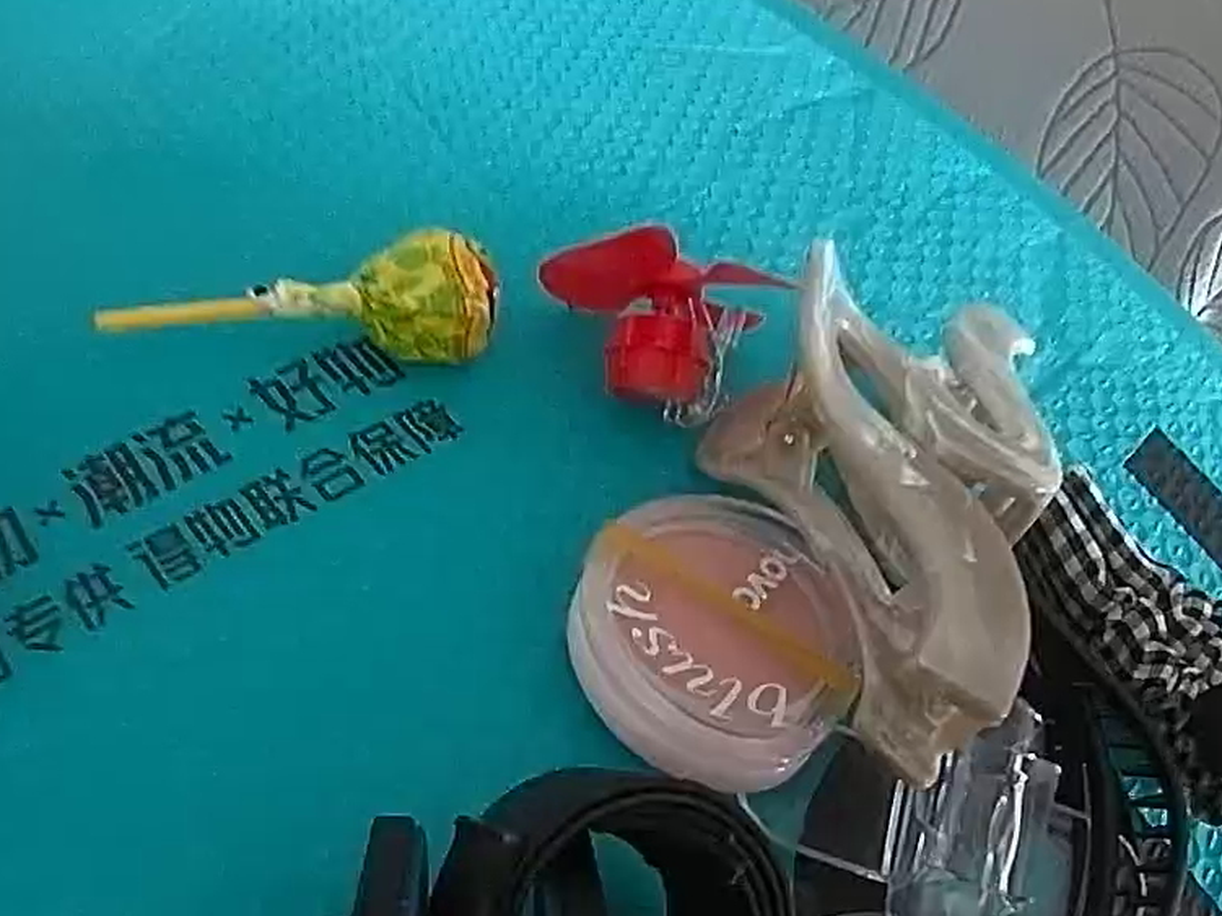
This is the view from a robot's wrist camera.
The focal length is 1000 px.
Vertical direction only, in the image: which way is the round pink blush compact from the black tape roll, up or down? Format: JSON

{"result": "up"}

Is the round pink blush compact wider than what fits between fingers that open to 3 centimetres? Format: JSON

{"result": true}

